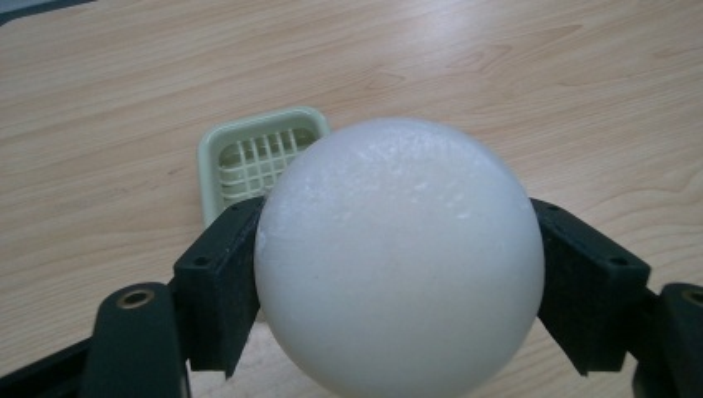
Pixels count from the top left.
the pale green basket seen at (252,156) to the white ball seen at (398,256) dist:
18.6 centimeters
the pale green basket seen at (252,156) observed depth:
23.6 centimeters
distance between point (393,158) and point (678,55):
36.0 centimeters
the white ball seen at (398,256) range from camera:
7.0 centimeters
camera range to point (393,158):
7.5 centimeters
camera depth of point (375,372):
7.0 centimeters
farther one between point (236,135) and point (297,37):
point (297,37)
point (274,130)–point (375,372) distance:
19.5 centimeters
